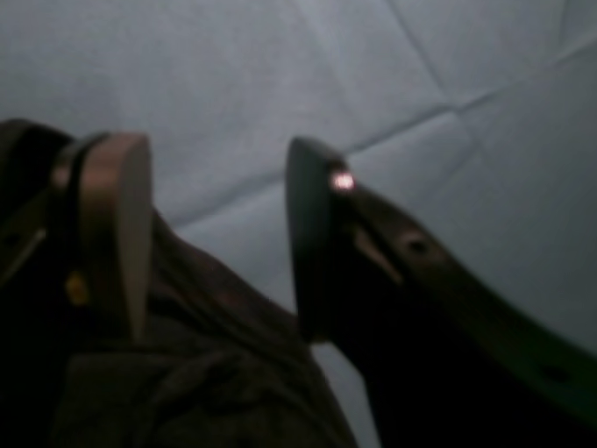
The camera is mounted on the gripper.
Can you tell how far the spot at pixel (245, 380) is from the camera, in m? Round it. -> The camera is 0.22 m from the spot at pixel (245, 380).
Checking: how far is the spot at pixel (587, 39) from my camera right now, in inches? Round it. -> Estimated at 15 in.
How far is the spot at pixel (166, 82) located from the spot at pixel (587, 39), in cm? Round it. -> Approximately 30 cm.
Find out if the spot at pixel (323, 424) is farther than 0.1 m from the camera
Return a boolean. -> True
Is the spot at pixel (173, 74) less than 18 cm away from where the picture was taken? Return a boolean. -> False
